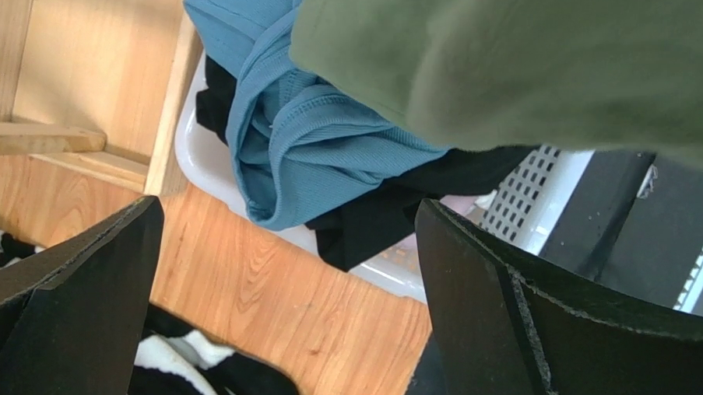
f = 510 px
Operator: how much do we shift the wrist sideways to center the fingers on the white basket seen at 538,186
(A) right 164 mm
(B) left 164 mm
Robot: A
Operator: How far ahead of your fingertips is the blue fabric seen at 317,149, counting only the way the gripper faces?
(A) 55 mm
(B) 238 mm
(C) 115 mm
Robot: C
Operator: Estimate how far the blue fabric seen at 317,149 sits to the left or right of the gripper tips. Use mm.
Robot: Right 15 mm
